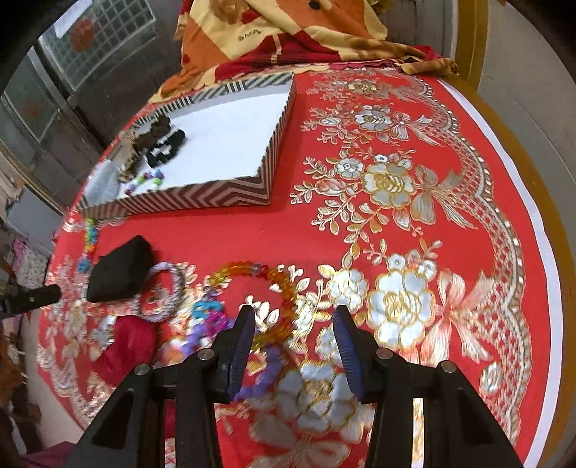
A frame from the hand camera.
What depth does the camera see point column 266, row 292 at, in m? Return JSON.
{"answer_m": 0.155}

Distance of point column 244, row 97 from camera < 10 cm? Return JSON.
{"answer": false}

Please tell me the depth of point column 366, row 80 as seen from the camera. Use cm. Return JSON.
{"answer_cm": 27.2}

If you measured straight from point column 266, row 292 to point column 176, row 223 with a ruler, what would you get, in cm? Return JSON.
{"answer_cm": 12.2}

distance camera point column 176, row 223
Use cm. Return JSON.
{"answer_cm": 20.0}

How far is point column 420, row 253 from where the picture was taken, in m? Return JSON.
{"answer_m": 0.144}

